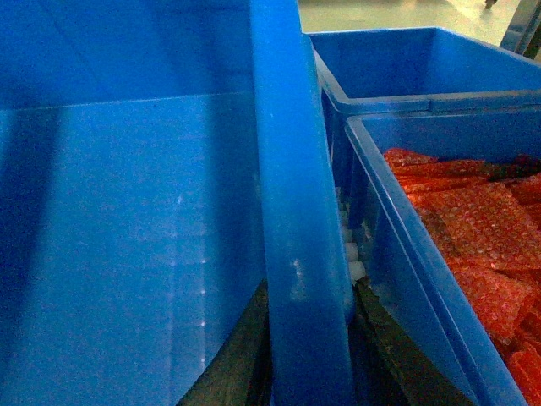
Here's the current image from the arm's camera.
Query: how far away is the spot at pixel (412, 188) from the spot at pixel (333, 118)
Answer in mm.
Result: about 140 millimeters
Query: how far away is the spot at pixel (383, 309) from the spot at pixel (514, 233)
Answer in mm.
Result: about 349 millimeters
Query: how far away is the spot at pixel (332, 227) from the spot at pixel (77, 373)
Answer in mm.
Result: about 207 millimeters
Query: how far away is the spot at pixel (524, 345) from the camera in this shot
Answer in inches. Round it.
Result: about 10 inches
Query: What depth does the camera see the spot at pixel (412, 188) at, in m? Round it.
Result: about 0.40 meters
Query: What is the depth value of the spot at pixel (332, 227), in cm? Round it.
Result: about 8 centimeters
